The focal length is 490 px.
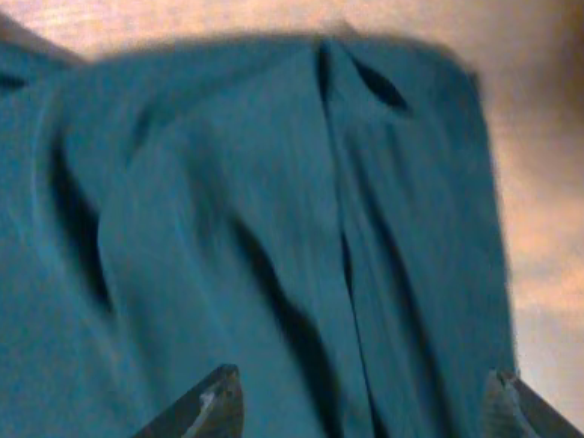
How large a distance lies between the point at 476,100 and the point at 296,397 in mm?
161

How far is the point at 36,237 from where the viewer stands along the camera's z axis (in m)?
0.295

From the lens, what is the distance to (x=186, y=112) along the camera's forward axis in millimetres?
265

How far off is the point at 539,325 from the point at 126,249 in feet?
0.690

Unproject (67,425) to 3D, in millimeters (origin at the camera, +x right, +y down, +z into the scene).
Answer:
(-123, 115, 289)

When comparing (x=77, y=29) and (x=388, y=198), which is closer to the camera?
(x=388, y=198)

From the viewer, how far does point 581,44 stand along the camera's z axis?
0.196 meters

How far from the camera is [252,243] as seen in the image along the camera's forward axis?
24.9 cm

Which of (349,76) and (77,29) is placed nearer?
(349,76)

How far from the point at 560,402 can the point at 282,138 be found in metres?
0.176

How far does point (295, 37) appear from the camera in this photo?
0.246m

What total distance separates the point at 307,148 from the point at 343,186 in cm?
2.7

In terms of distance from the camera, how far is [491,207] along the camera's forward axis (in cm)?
20.7

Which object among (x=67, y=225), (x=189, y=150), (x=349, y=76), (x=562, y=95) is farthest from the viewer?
(x=67, y=225)

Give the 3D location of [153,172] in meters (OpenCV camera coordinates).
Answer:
(-0.071, -0.024, 0.269)

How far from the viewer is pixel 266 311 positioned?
24.2 centimetres

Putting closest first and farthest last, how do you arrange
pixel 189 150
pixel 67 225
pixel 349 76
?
pixel 349 76, pixel 189 150, pixel 67 225

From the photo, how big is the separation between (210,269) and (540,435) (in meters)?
0.198

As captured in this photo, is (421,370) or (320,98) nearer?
(421,370)

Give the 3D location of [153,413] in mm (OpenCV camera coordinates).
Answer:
(-71, 101, 266)

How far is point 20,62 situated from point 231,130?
14.0cm

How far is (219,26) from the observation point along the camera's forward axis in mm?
262

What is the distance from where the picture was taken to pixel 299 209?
0.787 ft
